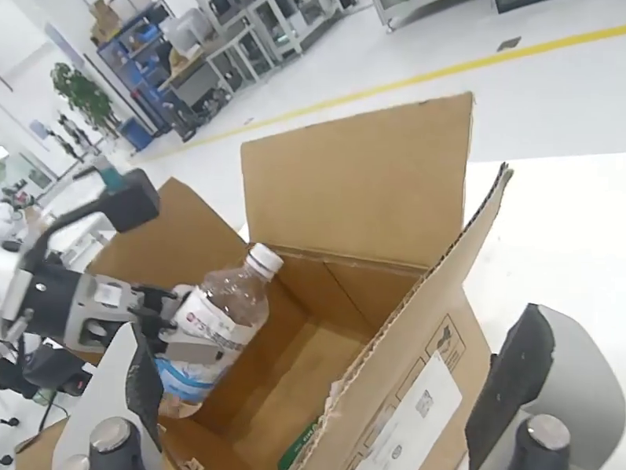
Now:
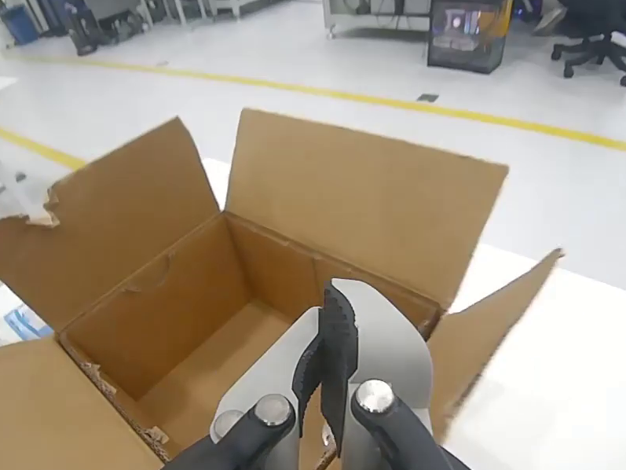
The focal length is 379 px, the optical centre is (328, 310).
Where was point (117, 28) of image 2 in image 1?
[207, 107]
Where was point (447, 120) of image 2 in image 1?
[535, 58]
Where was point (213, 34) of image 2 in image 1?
[284, 78]
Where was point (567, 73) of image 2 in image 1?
out of view
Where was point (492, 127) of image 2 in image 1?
[592, 45]
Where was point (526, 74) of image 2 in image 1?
out of view
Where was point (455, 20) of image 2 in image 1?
out of view
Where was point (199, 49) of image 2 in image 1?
[276, 96]
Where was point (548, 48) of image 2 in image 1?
out of view
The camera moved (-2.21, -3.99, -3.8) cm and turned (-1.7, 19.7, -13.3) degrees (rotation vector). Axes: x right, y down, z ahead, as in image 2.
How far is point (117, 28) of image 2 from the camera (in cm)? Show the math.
Match in image 1: (207, 107)
Lens distortion: too large to triangulate
Depth ~ 422.7 cm
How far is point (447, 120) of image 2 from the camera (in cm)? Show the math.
Match in image 1: (535, 58)
Lens distortion: too large to triangulate
Depth ~ 211.3 cm
